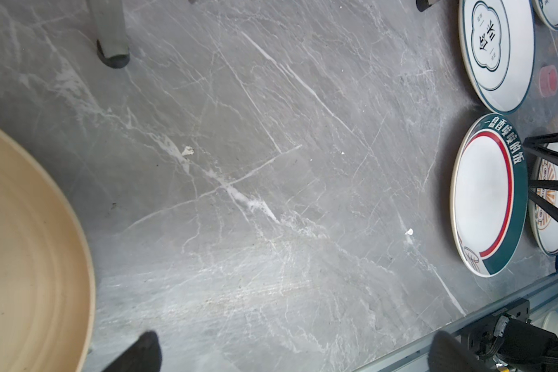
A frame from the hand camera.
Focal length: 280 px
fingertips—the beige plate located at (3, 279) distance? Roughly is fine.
approx 160 mm
